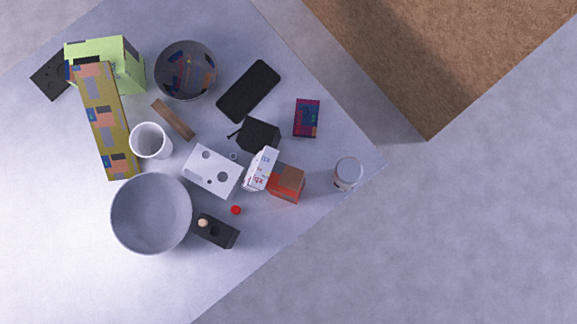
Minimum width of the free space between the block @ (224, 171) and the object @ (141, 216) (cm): 1.5
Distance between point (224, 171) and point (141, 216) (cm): 20.9
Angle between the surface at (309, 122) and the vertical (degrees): 90
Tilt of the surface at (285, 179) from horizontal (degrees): 0
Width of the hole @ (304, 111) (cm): 2.5
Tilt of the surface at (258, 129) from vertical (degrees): 90
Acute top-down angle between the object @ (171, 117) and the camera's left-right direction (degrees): 44
